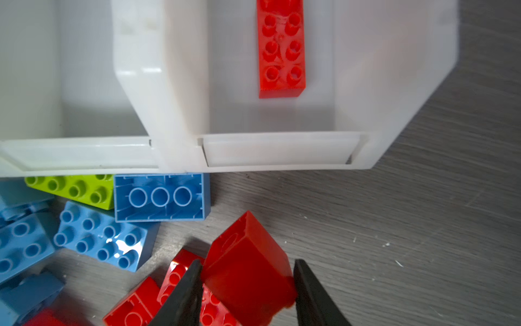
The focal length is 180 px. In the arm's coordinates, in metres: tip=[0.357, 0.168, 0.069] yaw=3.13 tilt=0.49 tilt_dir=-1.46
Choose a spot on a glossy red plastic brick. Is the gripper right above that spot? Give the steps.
Glossy red plastic brick: pixel (242, 242)
Going straight down, the gripper lands at: (247, 268)
Gap right in the picture ≈ -0.001 m
Gap up in the picture ≈ 0.017 m
Picture right, in the arm's axes = (cos(yaw), sin(yaw)) = (cos(3.13), sin(3.13)) = (-1.000, 0.012)
Picture up, in the arm's axes = (-sin(yaw), cos(yaw)) = (-0.012, -1.000)
Move = gap right · picture right + gap up · picture up = -0.001 · (-1.000, 0.012) + 0.017 · (-0.012, -1.000) = (0.001, -0.017) m
New position = tip + move = (0.357, 0.168) + (0.001, -0.017) = (0.358, 0.151) m
Length of the move = √(0.001² + (-0.017)²) = 0.017 m
Lined up (within 0.02 m)? 0.017 < 0.02, so yes
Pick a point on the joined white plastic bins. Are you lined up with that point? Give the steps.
Joined white plastic bins: pixel (282, 152)
Going straight down, the gripper lands at: (247, 268)
Gap right in the picture ≈ 0.020 m
Gap up in the picture ≈ 0.057 m
Picture right, in the arm's axes = (cos(yaw), sin(yaw)) = (cos(3.13), sin(3.13)) = (-1.000, 0.012)
Picture up, in the arm's axes = (-sin(yaw), cos(yaw)) = (-0.012, -1.000)
Move = gap right · picture right + gap up · picture up = 0.020 · (-1.000, 0.012) + 0.057 · (-0.012, -1.000) = (-0.021, -0.057) m
New position = tip + move = (0.357, 0.168) + (-0.021, -0.057) = (0.336, 0.111) m
Length of the move = √((-0.021)² + (-0.057)²) = 0.061 m
Lined up (within 0.02 m)? 0.061 ≥ 0.02, so no
